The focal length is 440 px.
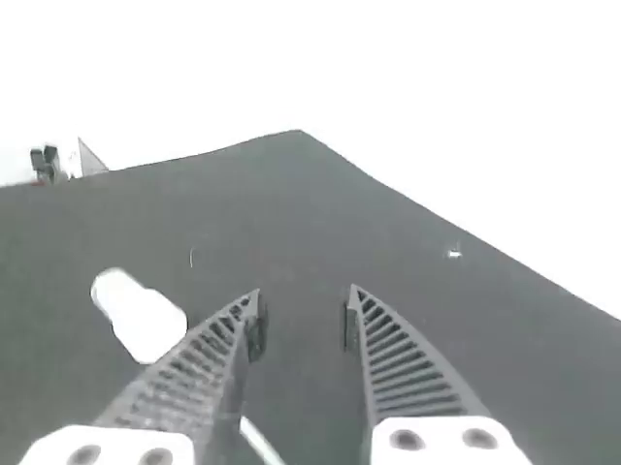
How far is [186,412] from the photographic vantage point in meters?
0.083

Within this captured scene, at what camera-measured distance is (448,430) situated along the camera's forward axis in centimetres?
7.7

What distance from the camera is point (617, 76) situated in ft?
0.742

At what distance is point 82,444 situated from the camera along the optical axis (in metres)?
0.072

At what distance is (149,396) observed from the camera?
8.5cm

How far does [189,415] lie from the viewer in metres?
0.083

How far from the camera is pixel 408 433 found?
0.076 m
